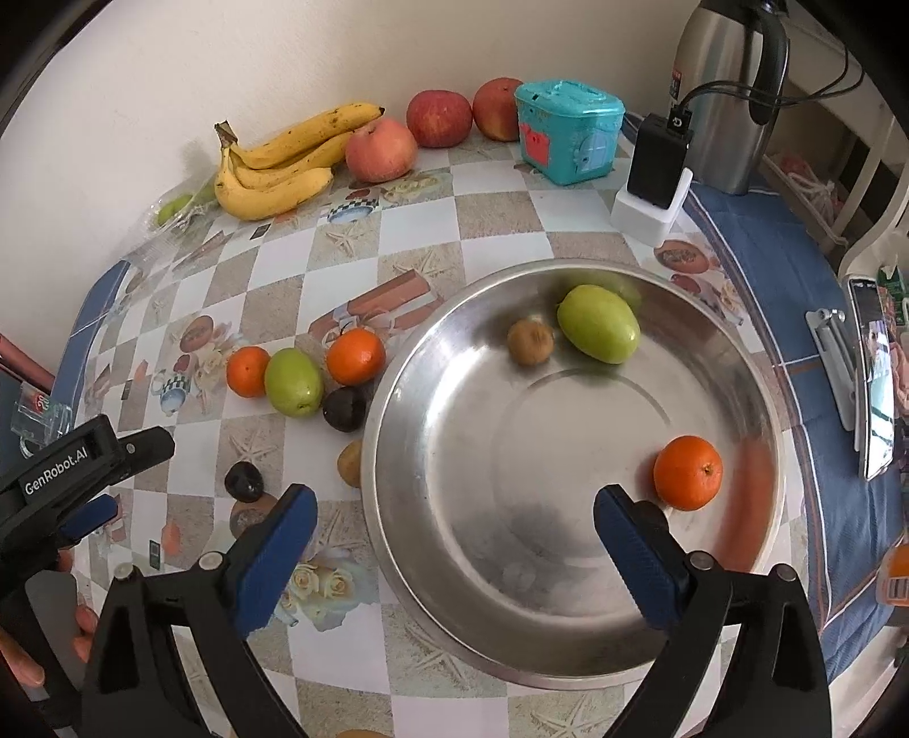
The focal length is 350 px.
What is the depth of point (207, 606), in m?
0.05
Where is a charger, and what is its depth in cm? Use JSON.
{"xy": [659, 164], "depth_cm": 17.3}
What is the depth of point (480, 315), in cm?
19.8
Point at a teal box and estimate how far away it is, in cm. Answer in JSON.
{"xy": [568, 131], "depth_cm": 21.0}
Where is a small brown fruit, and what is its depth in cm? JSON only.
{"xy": [351, 462], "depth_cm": 17.9}
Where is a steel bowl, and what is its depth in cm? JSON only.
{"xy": [432, 566], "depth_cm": 15.6}
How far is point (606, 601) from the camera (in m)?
0.15
